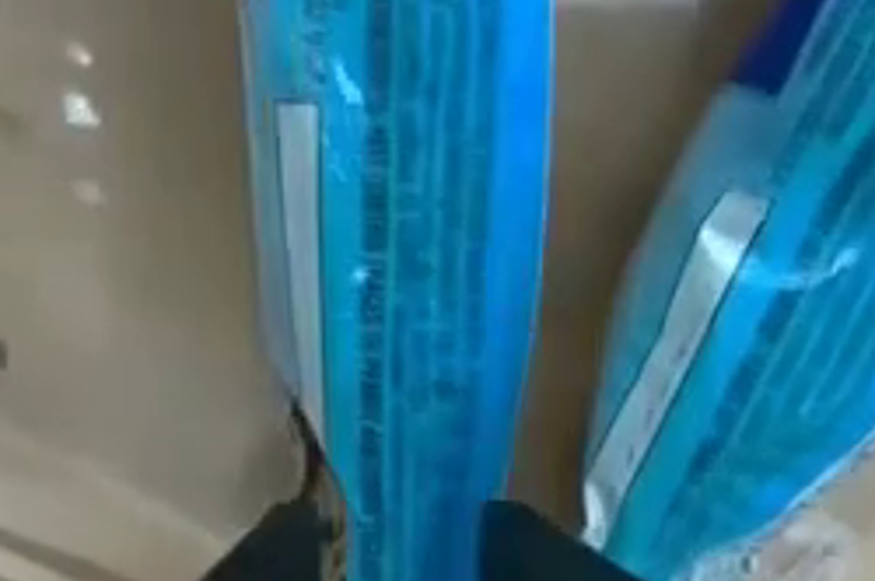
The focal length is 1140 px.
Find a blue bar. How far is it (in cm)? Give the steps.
Pixel: (393, 162)
Endpoints: (260, 236), (540, 242)
Apparent size = √((540 - 260)² + (242 - 236)²) = 280 px
Real size ≈ 2.6 cm
Depth = focal length · real size / apparent size = 1140 · 2.6 / 280 = 10.6 cm
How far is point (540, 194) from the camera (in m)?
0.10
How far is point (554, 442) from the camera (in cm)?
15.2
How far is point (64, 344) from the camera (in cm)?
14.7
